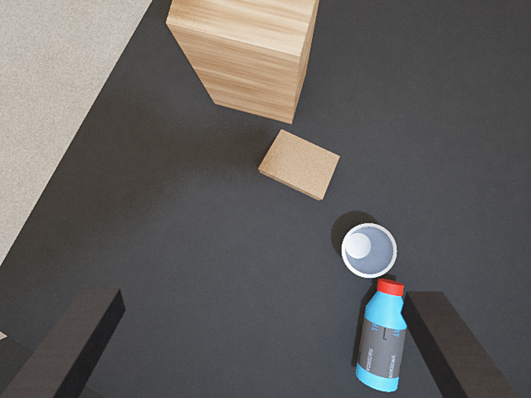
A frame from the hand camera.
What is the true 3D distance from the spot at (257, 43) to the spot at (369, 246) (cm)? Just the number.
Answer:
28.8
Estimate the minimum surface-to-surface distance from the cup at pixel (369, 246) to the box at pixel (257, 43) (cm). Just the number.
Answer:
15.7
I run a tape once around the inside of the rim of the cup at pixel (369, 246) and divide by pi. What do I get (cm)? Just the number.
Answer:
5.6
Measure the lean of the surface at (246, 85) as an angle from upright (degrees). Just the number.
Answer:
0
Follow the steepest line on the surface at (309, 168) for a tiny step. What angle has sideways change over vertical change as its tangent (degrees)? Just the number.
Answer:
60
